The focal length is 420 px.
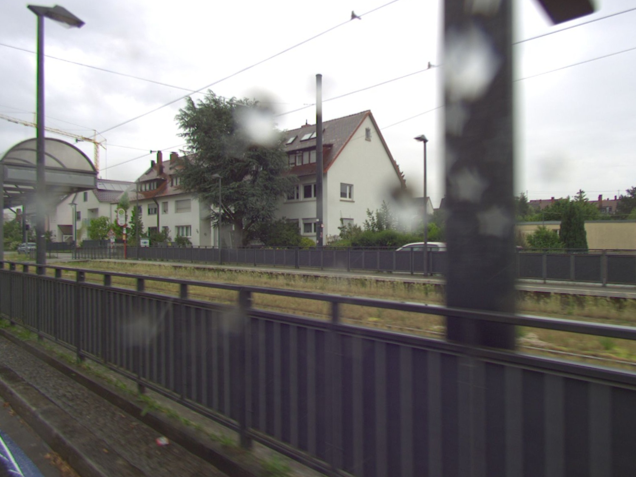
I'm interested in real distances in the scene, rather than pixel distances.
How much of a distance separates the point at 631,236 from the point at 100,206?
66.4m

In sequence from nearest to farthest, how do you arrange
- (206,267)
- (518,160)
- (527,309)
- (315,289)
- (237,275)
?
(518,160) → (527,309) → (315,289) → (237,275) → (206,267)

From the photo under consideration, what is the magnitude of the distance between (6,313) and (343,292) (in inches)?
304

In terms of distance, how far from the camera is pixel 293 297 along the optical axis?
10.9m

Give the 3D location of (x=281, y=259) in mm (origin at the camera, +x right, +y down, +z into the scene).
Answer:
(-1605, 917, 19066)

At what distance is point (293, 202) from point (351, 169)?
550 centimetres

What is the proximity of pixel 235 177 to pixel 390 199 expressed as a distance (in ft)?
48.4

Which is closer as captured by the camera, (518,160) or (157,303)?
(518,160)

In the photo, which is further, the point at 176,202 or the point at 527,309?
the point at 176,202

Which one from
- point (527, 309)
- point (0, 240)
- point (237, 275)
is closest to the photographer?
point (0, 240)

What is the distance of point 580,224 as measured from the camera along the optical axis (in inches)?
1127

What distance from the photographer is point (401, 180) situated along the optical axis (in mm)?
40061

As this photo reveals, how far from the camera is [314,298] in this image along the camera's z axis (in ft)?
34.9

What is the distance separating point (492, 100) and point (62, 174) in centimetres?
843

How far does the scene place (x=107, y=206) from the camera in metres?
64.6

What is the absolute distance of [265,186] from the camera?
31.2 meters

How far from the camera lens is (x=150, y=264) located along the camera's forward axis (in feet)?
80.2

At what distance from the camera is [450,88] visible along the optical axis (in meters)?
1.67

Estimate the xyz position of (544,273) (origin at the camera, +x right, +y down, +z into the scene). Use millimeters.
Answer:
(6269, 941, 11435)

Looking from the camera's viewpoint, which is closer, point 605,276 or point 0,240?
point 0,240

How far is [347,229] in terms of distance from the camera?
28.6 meters

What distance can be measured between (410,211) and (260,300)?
1331 inches

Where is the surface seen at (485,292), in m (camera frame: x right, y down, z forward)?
(4.10, 1.28, 10.18)
